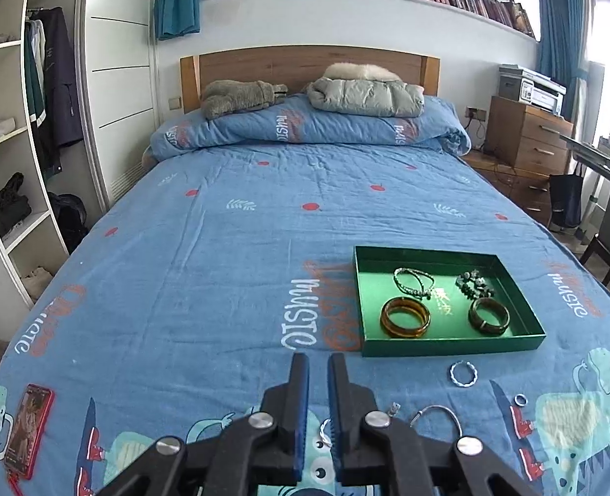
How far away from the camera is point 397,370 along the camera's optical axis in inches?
13.76

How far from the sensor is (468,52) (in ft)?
4.782

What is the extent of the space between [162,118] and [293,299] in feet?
6.042

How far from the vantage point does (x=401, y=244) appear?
0.595m

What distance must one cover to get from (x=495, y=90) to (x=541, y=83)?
0.367 metres

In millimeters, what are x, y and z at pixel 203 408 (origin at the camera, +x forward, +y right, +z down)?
(312, -126, 190)

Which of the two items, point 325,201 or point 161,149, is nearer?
point 325,201

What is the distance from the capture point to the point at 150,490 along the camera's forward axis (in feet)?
0.146

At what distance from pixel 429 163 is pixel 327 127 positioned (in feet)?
1.555

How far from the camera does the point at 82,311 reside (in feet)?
1.484

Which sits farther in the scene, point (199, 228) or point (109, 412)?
point (199, 228)

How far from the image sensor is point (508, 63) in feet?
4.755

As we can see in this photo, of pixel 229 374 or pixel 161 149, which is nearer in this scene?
pixel 229 374

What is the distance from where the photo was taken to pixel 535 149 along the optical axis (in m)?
1.412

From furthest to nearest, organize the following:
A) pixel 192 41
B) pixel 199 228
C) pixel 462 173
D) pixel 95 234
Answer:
pixel 192 41 → pixel 462 173 → pixel 95 234 → pixel 199 228

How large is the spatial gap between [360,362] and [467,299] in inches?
9.18

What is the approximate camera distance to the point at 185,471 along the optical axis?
5.7 cm

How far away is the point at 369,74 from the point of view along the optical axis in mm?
1307

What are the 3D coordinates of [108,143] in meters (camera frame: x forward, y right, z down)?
(1.212, -0.980, -0.548)

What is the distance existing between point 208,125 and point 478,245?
1205mm

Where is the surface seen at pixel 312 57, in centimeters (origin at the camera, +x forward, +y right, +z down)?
(151.3, 3.3, -112.2)

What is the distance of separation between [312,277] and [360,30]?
5.557ft

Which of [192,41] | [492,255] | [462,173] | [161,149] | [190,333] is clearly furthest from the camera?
[192,41]
